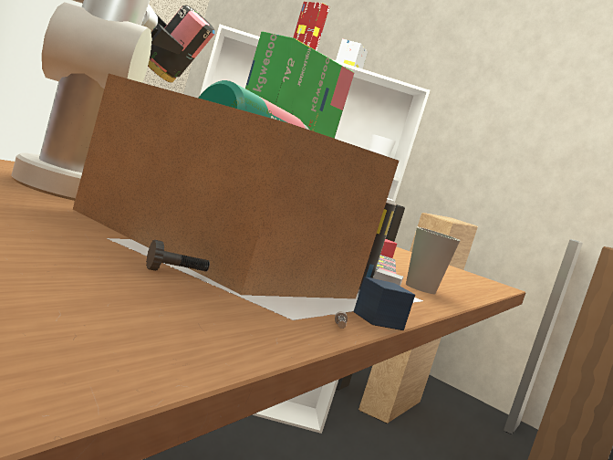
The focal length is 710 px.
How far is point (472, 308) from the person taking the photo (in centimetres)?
104.8

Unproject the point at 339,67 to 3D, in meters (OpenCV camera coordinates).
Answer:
(0.051, -0.248, 1.089)

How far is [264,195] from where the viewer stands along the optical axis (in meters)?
0.676

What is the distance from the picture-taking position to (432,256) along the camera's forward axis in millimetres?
1049

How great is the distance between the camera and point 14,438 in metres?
0.298

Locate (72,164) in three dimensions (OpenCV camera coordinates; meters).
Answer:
(-0.313, -0.087, 0.945)

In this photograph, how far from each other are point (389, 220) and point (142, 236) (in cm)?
30.0

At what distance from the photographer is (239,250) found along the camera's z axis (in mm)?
689

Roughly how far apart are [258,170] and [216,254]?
95mm

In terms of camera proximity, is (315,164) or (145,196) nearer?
(315,164)

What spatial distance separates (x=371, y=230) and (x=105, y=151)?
326mm

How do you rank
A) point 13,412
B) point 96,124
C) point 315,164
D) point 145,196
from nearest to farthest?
point 13,412
point 315,164
point 145,196
point 96,124

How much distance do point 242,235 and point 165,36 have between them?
80.5cm

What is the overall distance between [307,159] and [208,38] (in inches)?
33.05

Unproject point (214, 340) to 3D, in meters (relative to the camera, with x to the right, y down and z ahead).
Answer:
(-0.067, 0.081, 0.516)

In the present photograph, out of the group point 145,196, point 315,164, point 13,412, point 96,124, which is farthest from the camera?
point 96,124

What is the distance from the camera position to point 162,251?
66.4cm

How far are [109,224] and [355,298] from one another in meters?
0.299

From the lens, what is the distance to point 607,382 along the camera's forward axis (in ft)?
7.134

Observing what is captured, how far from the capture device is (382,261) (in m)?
1.039

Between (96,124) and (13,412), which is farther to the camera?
(96,124)

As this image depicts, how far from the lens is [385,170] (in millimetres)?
807

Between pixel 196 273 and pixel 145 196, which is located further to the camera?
pixel 145 196
